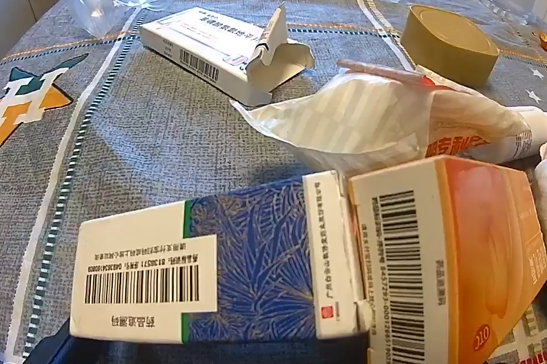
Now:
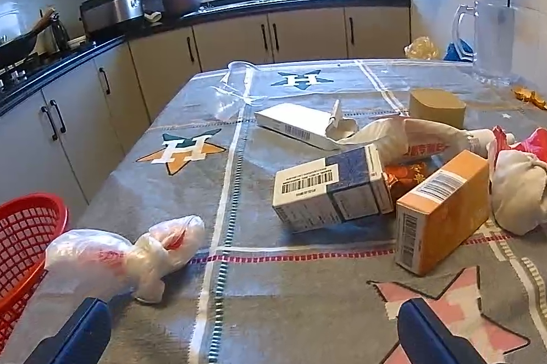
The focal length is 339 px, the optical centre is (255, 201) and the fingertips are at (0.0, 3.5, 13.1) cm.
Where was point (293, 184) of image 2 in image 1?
[108, 282]
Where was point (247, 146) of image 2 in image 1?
[109, 92]
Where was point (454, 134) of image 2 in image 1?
[506, 125]
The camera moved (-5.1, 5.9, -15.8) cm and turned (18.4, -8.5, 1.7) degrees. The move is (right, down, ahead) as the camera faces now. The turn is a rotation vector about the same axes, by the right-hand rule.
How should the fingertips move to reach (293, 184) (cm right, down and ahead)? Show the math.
Match in image 1: (108, 282)
Lens distortion: large, but it mostly cancels out here
Corrected for the turn = (108, 282) rotated by (-18.4, 8.5, -1.7) degrees = (153, 407)
Shift in y = 407 − 184 = 223 px
Pixels from centre = 407 − 201 = 206 px
Depth = (focal length × move down − pixels from centre × move ahead) ÷ shift = (339 × 5.9 − 206 × (-15.8)) ÷ 223 = (2000.1 − (-3254.8)) ÷ 223 = 5254.9 ÷ 223 = 23.6 cm
Right of the camera = (x − centre x) × depth ÷ focal length = (293 − 255) × 23.6 ÷ 339 = 2.6 cm
Down from the camera = (y − centre y) × depth ÷ focal length = (184 − 201) × 23.6 ÷ 339 = -1.2 cm
Offset = (right, down, depth) − fingertips = (2.6, -1.2, 23.6) − (0.0, 3.5, 13.1) = (2.6, -4.7, 10.5) cm
Between the fingers? no
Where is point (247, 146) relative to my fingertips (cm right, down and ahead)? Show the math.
Match in image 1: (109, 92)
Lens distortion: too large to triangulate
Estimated depth ≈ 36.4 cm
Right of the camera = (x − centre x) × depth ÷ focal length = (247 − 255) × 36.4 ÷ 339 = -0.9 cm
Down from the camera = (y − centre y) × depth ÷ focal length = (146 − 201) × 36.4 ÷ 339 = -5.9 cm
Offset = (right, down, depth) − fingertips = (-0.9, -5.9, 36.4) − (0.0, 3.5, 13.1) = (-0.9, -9.4, 23.3) cm
Between the fingers? no
